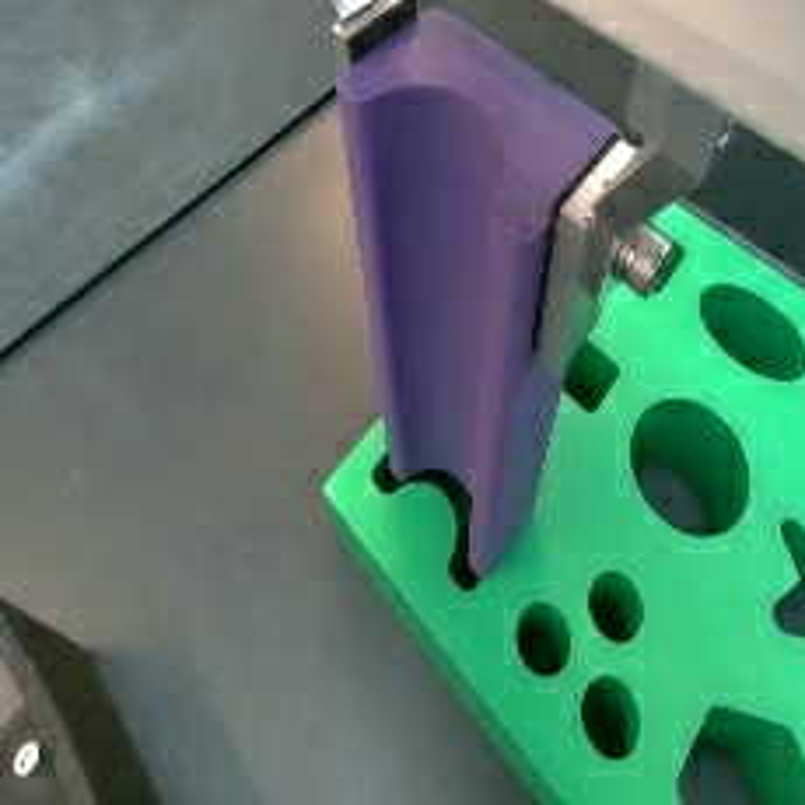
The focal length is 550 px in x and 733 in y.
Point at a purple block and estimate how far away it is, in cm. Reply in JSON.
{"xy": [463, 155], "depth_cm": 13.0}
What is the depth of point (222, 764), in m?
0.24
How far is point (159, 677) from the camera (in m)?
0.26
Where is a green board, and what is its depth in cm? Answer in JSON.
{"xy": [698, 589], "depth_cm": 22.0}
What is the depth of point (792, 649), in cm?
20.9
